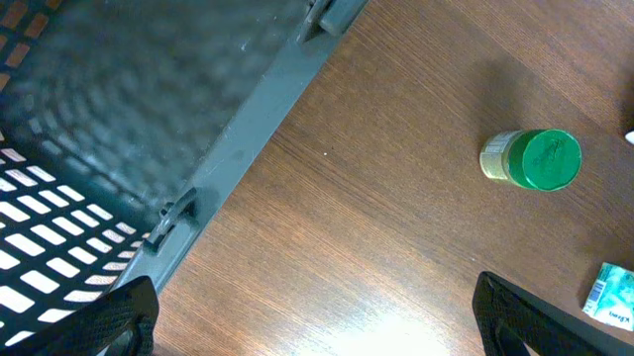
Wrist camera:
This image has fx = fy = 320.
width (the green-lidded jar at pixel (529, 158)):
6.2 centimetres
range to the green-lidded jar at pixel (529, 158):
33.7 centimetres
